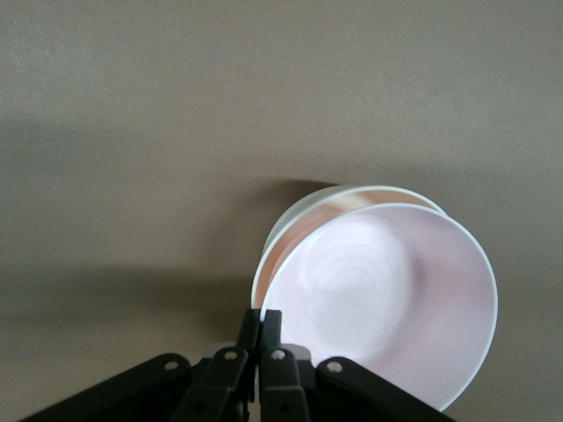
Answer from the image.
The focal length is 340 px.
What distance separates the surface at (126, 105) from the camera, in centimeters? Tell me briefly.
17.7 cm, roughly.
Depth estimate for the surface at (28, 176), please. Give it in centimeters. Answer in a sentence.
The depth is 17.7 cm.
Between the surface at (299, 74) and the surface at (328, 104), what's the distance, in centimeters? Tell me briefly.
2.3 cm
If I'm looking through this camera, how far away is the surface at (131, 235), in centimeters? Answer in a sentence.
The surface at (131, 235) sits about 19.3 cm away.
